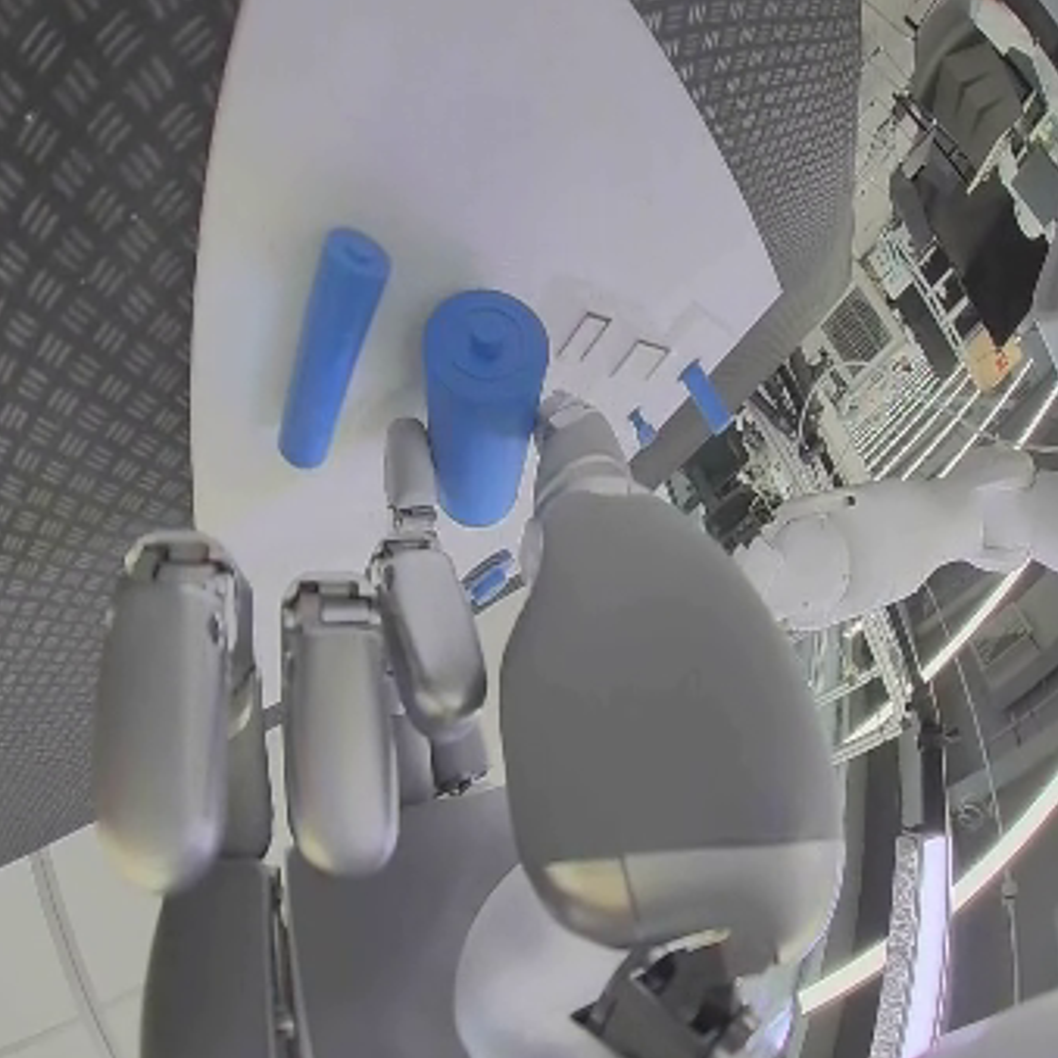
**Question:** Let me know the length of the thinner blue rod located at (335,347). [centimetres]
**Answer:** 4.8

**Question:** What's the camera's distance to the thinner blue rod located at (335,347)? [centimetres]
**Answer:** 8.0

